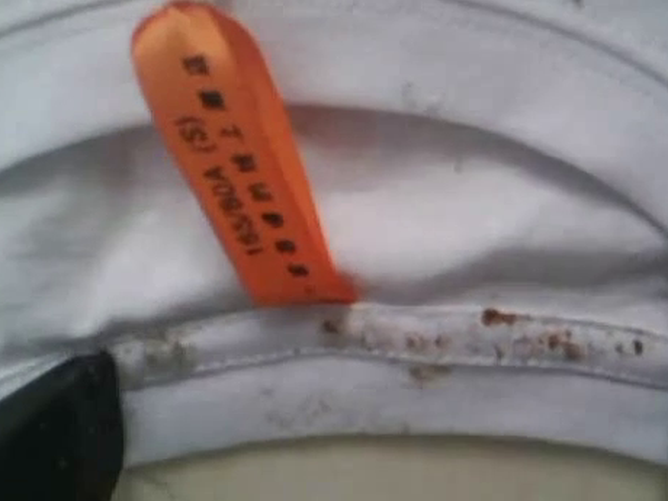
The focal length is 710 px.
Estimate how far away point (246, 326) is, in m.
0.114
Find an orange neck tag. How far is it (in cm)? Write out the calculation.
Location: (241, 179)
Endpoints: (191, 184), (292, 139)
Apparent size = sqrt((292 - 191)^2 + (184 - 139)^2) = 111 px
Actual size: about 1.4 cm
Depth = focal length * actual size / apparent size = 710 * 1.4 / 111 = 9.0 cm
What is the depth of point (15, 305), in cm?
11.0
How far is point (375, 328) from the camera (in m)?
0.113
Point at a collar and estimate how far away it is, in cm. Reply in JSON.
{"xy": [516, 397], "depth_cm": 12.0}
